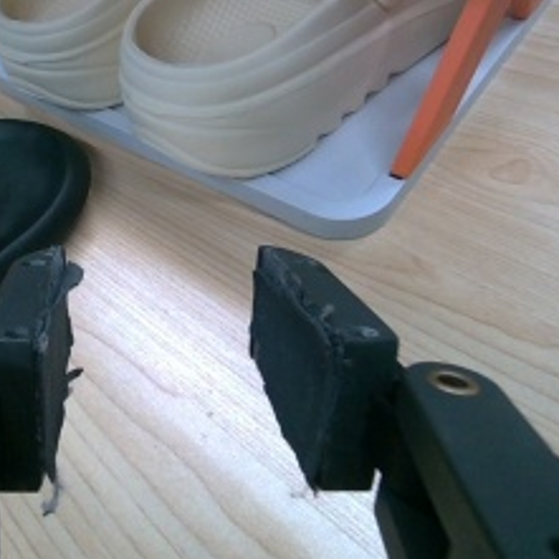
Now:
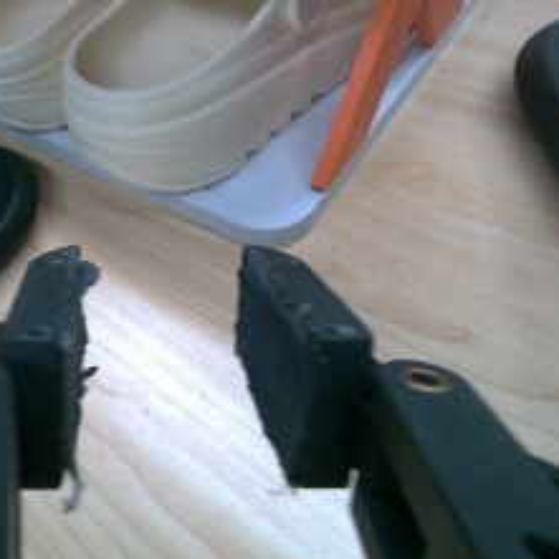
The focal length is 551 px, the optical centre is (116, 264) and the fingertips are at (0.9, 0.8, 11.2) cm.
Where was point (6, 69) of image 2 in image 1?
[57, 43]
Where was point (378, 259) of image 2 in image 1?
[465, 254]
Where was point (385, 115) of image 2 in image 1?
[473, 94]
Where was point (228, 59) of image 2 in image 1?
[307, 32]
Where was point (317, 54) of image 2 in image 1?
[400, 27]
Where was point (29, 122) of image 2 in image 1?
[79, 101]
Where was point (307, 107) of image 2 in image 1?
[383, 86]
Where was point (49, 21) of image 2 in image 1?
out of view
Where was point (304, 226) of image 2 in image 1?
[383, 216]
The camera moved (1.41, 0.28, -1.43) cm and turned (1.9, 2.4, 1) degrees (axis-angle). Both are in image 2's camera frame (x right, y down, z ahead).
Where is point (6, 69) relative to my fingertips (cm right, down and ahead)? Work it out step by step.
In image 1: (57, 43)
Lens distortion: small
Corrected for the turn = (57, 43) rotated by (-1.9, -2.4, -1) degrees = (31, 64)
Disparity in x = 31 - 6 = 25 px
Pixels from centre = 31 - 116 = -85 px
Depth = (focal length × move right - pixels from centre × move ahead) / disparity = (551 × 1.41 - (-85) × (-1.43)) / 25 = (776.91 - 121.55) / 25 = 655.36 / 25 = 26.2 cm
Right of the camera = (x - centre x) × depth / focal length = (6 - 116) × 26.2 / 551 = -5.2 cm
Down from the camera = (y - centre y) × depth / focal length = (69 - 264) × 26.2 / 551 = -9.3 cm
Offset = (right, down, depth) - fingertips = (-5.2, -9.3, 26.2) - (0.9, 0.8, 11.2) = (-6.1, -10.1, 15.0) cm
Would the fingertips close on that exact spot? no
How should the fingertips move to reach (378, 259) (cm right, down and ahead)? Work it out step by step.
In image 1: (465, 254)
Lens distortion: small
Corrected for the turn = (465, 254) rotated by (-1.9, -2.4, -1) degrees = (433, 267)
Disparity in x = 433 - 378 = 55 px
Pixels from centre = 433 - 116 = 317 px
Depth = (focal length × move right - pixels from centre × move ahead) / disparity = (551 × 1.41 - 317 × (-1.43)) / 55 = (776.91 - (-453.31)) / 55 = 1230.22 / 55 = 22.4 cm
Right of the camera = (x - centre x) × depth / focal length = (378 - 116) × 22.4 / 551 = 10.7 cm
Down from the camera = (y - centre y) × depth / focal length = (259 - 264) × 22.4 / 551 = -0.2 cm
Offset = (right, down, depth) - fingertips = (10.7, -0.2, 22.4) - (0.9, 0.8, 11.2) = (9.8, -1.0, 11.2) cm
Would the fingertips close on that exact spot? no
